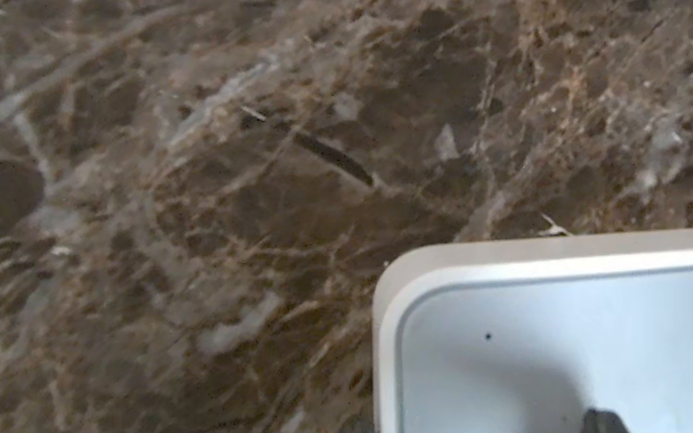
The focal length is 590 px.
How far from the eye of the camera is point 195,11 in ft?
0.370

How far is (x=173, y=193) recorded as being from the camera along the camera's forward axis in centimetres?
11.6

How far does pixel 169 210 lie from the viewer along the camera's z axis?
117 mm

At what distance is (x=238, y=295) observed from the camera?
118mm

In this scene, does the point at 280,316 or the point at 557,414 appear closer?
the point at 557,414

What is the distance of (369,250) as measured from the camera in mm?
117

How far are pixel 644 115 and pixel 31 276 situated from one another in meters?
0.117

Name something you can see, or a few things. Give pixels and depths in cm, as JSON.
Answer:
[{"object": "white switch", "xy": [642, 406], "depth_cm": 9.8}]

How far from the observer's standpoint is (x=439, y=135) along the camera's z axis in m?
0.115

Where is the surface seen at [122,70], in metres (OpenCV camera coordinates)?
(-0.038, -0.025, 0.114)

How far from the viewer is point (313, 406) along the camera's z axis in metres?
0.120

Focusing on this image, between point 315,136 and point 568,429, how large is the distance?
6.5 cm

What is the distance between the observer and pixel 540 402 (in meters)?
0.096

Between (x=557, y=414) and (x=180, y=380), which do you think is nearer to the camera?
(x=557, y=414)

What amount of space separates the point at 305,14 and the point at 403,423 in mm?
69

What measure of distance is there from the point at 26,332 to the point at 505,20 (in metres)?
0.099

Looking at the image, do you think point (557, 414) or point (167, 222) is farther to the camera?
point (167, 222)

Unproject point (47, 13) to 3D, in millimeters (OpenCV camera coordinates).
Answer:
(-50, -34, 113)
